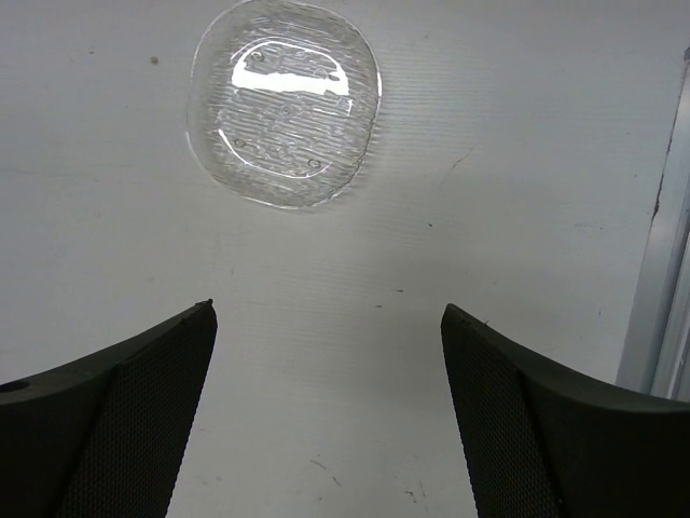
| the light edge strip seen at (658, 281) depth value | 31.3 cm |
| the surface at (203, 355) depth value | 13.6 cm |
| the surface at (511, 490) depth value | 8.7 cm |
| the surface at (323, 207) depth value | 33.6 cm |
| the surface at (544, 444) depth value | 7.2 cm |
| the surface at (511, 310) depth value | 32.9 cm |
